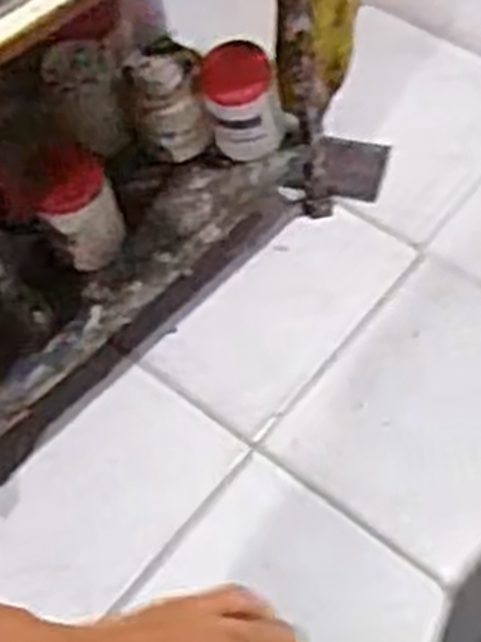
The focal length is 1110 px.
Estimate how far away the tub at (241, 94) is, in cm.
156.8
